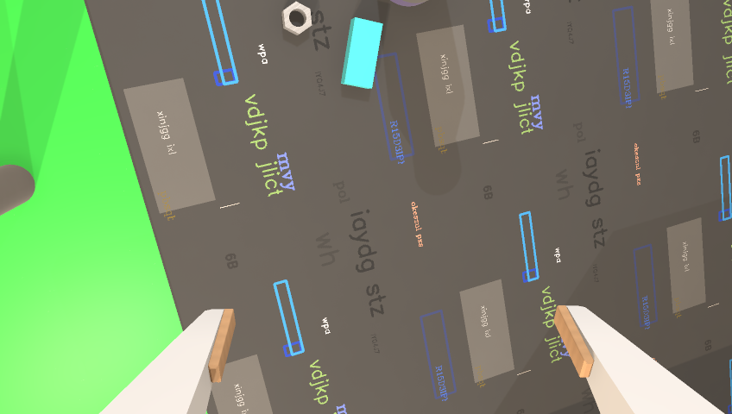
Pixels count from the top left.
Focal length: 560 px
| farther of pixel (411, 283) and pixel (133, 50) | Pixel (411, 283) |
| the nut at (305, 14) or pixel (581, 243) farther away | Pixel (581, 243) |
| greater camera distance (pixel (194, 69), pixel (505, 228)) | Pixel (505, 228) |
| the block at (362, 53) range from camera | 41.0 cm |
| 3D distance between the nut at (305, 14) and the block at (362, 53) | 4.9 cm |
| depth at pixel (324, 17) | 41.0 cm |
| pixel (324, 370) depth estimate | 46.0 cm |
